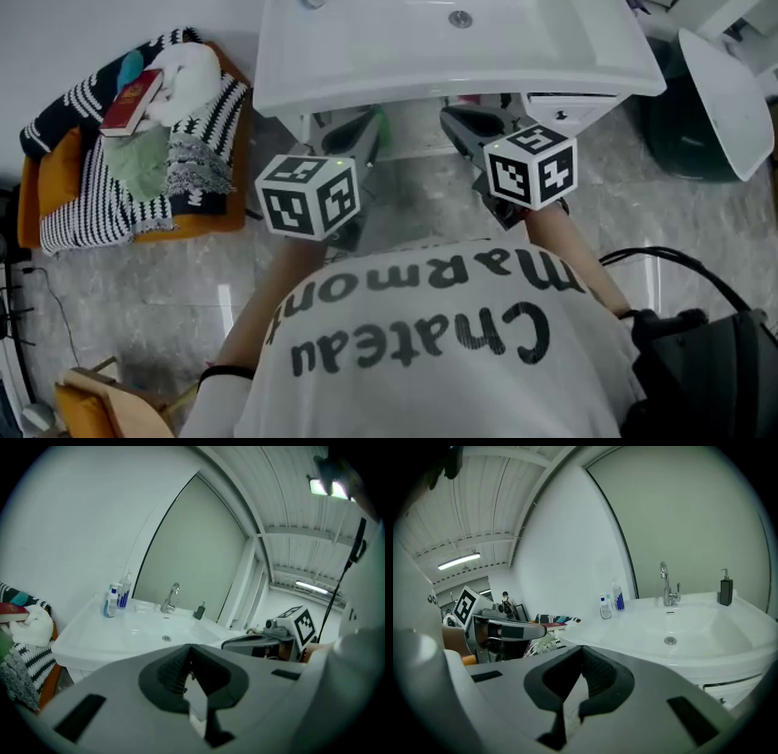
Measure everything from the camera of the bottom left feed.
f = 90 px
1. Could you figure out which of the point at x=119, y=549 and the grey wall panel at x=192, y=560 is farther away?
Probably the grey wall panel at x=192, y=560.
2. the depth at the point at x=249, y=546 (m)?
1.539 meters.
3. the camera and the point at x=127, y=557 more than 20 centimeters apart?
Yes
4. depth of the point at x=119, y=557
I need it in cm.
The camera is 45.9 centimeters from the point at x=119, y=557.
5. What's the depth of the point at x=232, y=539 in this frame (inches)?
Roughly 51.6 inches.
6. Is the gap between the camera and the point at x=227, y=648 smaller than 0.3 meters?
Yes
